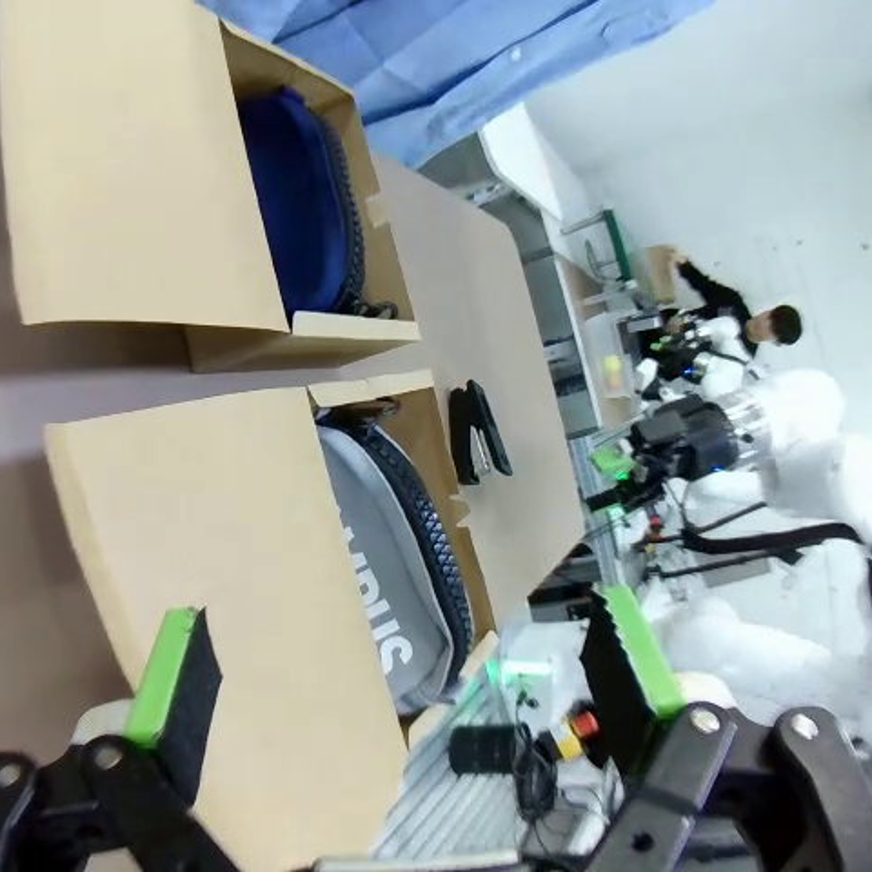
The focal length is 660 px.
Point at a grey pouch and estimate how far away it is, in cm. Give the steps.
Pixel: (364, 547)
Edges: (365, 419), (442, 698)
Size in the image = √((442 - 365)² + (698 - 419)²) = 289 px
Real size ≈ 19.7 cm
Depth = focal length × real size / size in the image = 660 × 19.7 / 289 = 45.0 cm
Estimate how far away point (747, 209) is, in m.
2.651
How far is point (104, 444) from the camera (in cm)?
23.6
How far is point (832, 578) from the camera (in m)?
2.573
